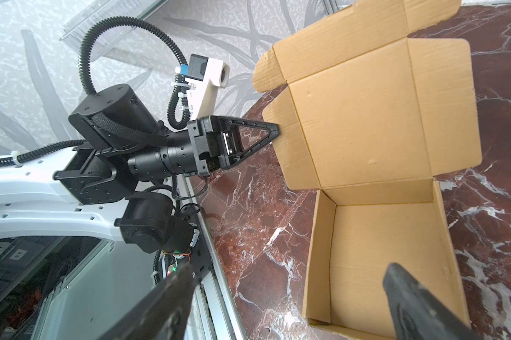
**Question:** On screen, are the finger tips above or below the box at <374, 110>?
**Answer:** Below

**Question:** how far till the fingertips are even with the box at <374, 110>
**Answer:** ~18 cm

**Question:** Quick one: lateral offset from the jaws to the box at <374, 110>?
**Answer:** Right 10 cm

